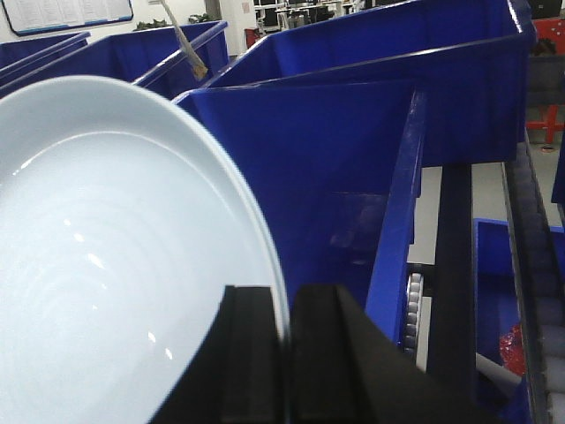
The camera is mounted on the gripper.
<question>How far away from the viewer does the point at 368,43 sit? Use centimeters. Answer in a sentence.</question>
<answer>The point at 368,43 lies at roughly 91.5 cm from the camera.</answer>
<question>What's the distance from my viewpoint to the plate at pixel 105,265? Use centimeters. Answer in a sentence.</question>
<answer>From where the picture was taken, the plate at pixel 105,265 is about 16.4 cm away.</answer>
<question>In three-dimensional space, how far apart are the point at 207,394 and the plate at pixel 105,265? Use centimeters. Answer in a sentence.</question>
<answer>A straight line from the point at 207,394 to the plate at pixel 105,265 would be 10.5 cm long.</answer>
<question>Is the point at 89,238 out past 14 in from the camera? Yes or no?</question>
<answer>No.</answer>
